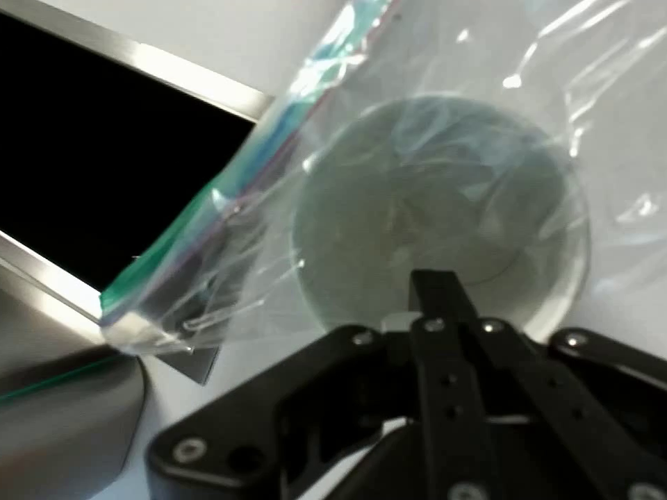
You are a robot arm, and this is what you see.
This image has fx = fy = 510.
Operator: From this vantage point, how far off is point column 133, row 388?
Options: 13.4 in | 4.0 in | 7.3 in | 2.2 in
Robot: 13.4 in
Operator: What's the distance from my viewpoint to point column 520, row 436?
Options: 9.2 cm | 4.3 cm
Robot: 9.2 cm
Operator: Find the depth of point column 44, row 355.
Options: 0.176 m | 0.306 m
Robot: 0.306 m
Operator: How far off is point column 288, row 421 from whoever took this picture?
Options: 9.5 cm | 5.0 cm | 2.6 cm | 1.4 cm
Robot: 9.5 cm
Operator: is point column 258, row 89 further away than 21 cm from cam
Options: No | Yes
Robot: Yes
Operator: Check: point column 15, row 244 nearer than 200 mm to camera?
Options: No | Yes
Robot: No
